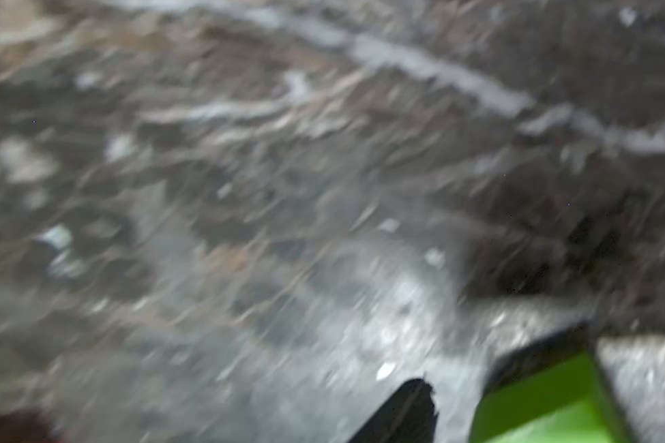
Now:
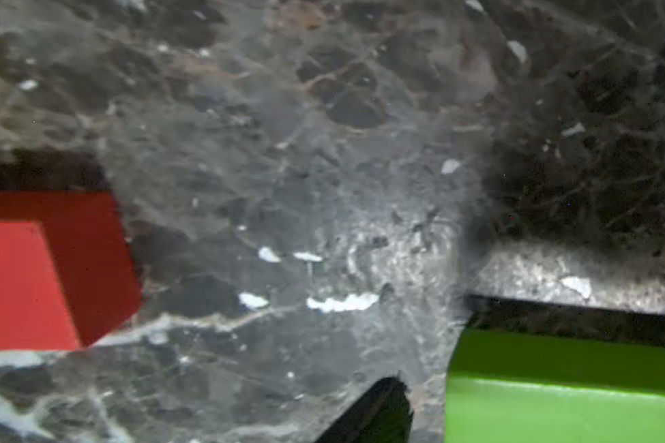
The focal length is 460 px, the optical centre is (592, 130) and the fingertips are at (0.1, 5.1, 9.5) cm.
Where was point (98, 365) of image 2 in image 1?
out of view
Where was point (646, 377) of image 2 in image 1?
out of view
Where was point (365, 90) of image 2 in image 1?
[296, 315]
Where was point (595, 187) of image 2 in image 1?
[527, 368]
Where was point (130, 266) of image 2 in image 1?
out of view
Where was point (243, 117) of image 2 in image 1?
[182, 356]
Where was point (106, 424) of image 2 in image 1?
out of view
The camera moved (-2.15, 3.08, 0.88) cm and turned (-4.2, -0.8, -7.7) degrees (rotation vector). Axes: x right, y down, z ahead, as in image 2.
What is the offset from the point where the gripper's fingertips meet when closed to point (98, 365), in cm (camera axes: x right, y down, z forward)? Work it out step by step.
Match in image 1: out of view, so can't triangulate
Depth by eye ≈ 11.8 cm
Right of the camera ≈ -12.8 cm
Down from the camera ≈ 5.6 cm
Offset = (right, down, depth) − fingertips = (-12.8, 5.6, 11.8) − (0.1, 5.1, 9.5) = (-12.9, 0.5, 2.3) cm
Is that point where the fingertips would close? no
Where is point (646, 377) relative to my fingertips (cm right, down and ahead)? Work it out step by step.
Match in image 1: out of view, so can't triangulate
Depth by eye ≈ 10.7 cm
Right of the camera ≈ 1.3 cm
Down from the camera ≈ 5.4 cm
Offset = (right, down, depth) − fingertips = (1.3, 5.4, 10.7) − (0.1, 5.1, 9.5) = (1.2, 0.3, 1.2) cm
Is that point where the fingertips would close? maybe
